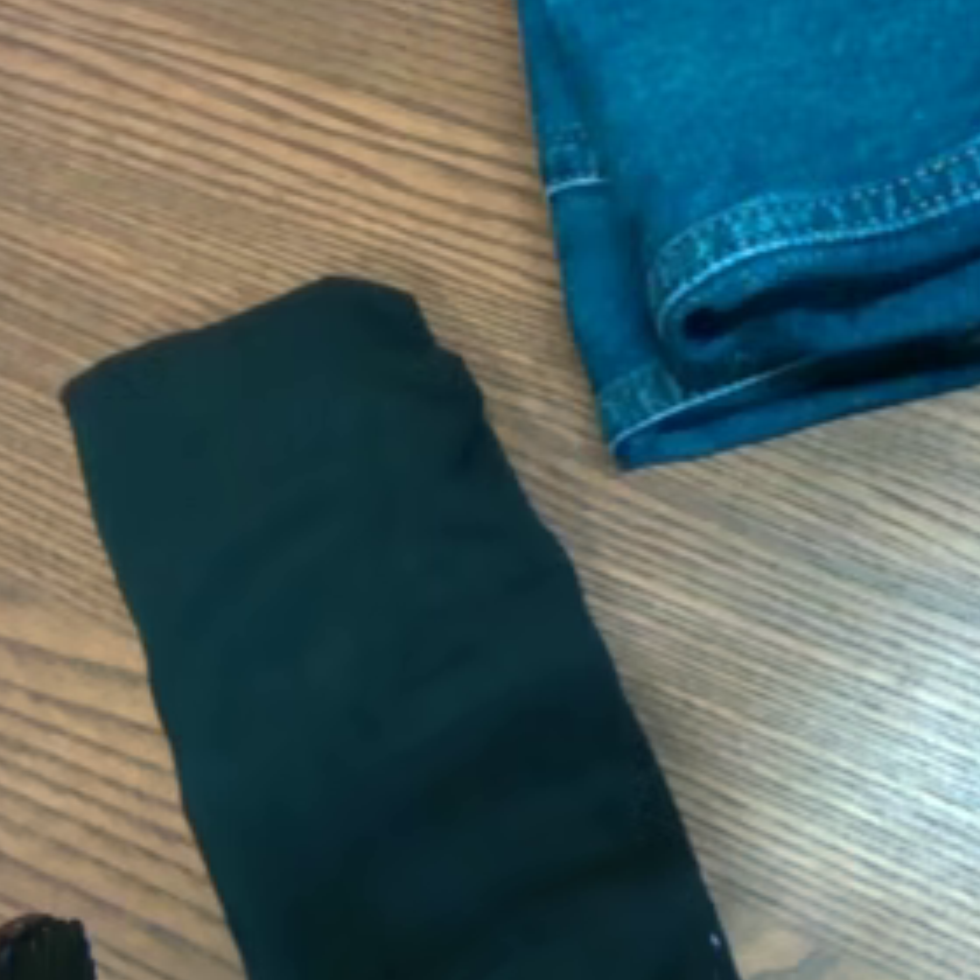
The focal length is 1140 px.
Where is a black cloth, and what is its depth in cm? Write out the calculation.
Position in the image: (439, 831)
Edges: (184, 792), (595, 633)
Apparent size = √((595 - 184)² + (792 - 633)²) = 441 px
Physical size ≈ 9.9 cm
Distance from the camera = focal length × physical size / apparent size = 1140 × 9.9 / 441 = 25.6 cm
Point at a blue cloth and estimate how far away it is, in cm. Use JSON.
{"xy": [929, 166], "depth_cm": 21.6}
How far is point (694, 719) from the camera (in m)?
0.269
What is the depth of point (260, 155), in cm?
31.0
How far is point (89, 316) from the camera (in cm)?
30.6
